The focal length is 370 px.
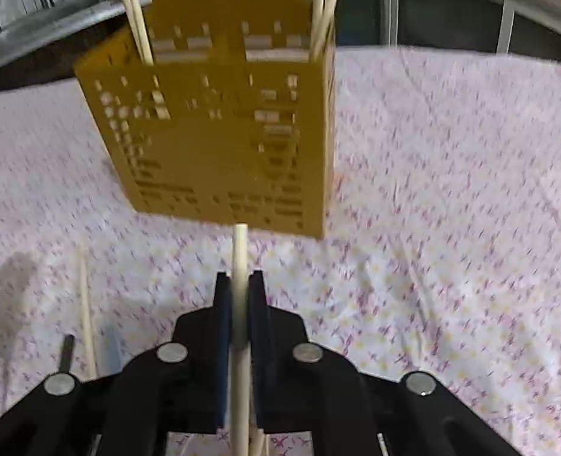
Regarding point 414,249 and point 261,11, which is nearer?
point 261,11

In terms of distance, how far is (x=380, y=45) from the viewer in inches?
51.73

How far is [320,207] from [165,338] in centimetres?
12.6

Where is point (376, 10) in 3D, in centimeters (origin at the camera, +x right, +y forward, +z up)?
(39.2, 119.6, 81.4)

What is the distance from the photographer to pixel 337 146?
311 mm

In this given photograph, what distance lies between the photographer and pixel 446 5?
97.8 centimetres

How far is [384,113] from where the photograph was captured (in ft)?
1.11

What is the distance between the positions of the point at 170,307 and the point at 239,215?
0.257 ft

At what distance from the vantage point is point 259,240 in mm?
255

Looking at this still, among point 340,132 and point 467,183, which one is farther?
point 340,132

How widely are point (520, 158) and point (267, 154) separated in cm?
24.5

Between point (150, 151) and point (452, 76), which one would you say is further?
point (452, 76)

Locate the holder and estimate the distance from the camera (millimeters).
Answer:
(230,146), 207 millimeters

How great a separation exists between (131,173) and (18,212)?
145 millimetres

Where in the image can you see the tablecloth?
(474, 242)

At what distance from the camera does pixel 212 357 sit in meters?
0.08

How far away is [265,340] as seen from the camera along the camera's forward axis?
0.08 meters

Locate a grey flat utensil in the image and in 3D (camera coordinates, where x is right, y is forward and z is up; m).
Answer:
[111, 349], at (-0.103, 0.205, -0.080)

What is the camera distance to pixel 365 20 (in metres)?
1.21

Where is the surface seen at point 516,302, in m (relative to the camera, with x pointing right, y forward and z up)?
(0.156, 0.203, -0.053)

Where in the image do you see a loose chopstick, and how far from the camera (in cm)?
(86, 313), 22.0 cm

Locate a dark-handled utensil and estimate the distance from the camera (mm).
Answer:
(66, 352), 202 mm
